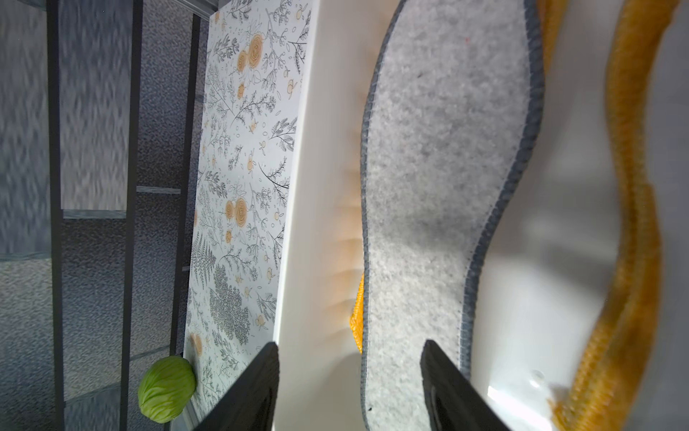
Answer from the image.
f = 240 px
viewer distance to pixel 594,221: 10.2cm
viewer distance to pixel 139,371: 54.4cm
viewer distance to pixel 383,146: 13.5cm
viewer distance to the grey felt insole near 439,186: 11.5cm
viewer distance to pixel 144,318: 52.4cm
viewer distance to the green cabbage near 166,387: 43.3cm
